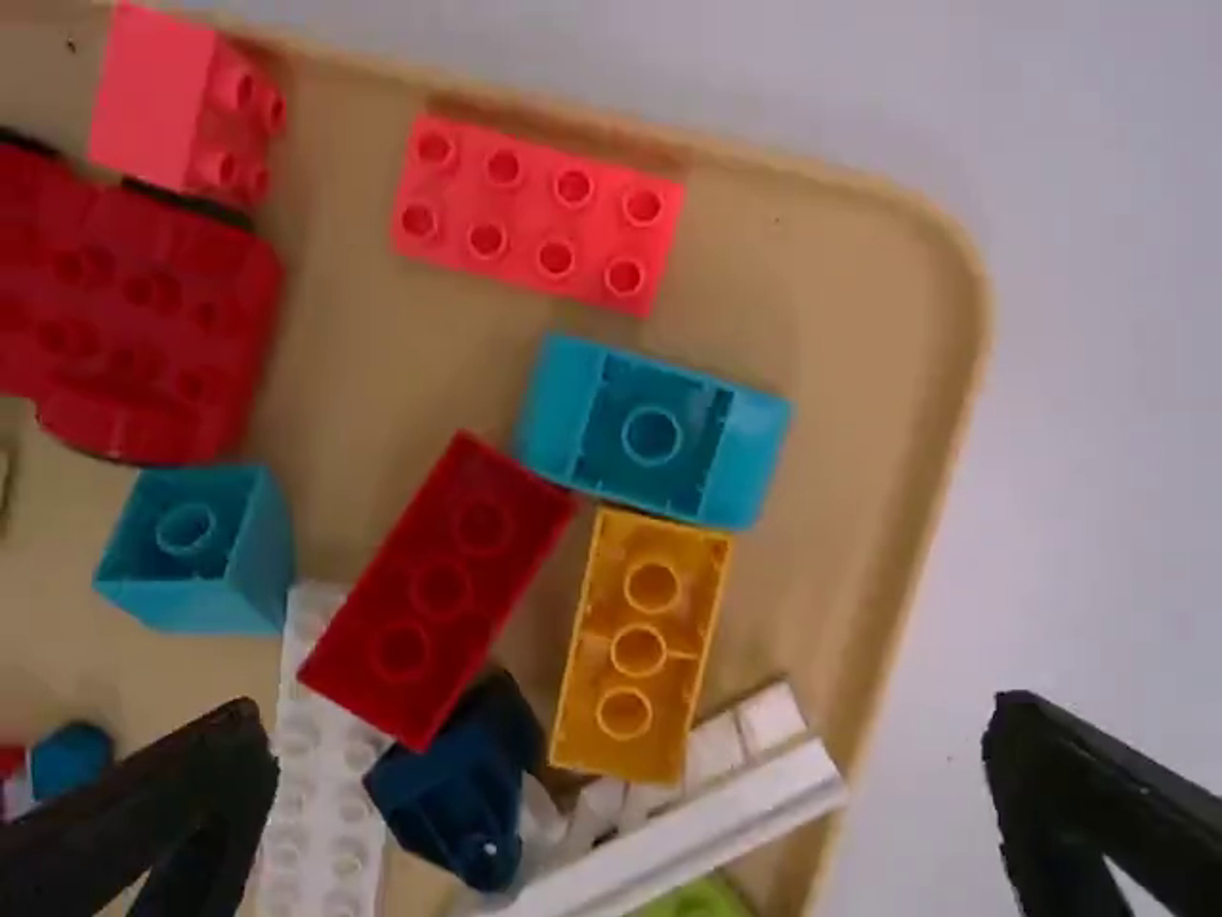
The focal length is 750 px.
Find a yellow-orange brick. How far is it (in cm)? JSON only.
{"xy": [642, 646], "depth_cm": 17.9}
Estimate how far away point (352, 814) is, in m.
0.201
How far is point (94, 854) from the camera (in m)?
0.064
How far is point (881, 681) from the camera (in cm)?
19.5
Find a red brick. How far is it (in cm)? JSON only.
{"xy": [539, 214], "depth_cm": 17.4}
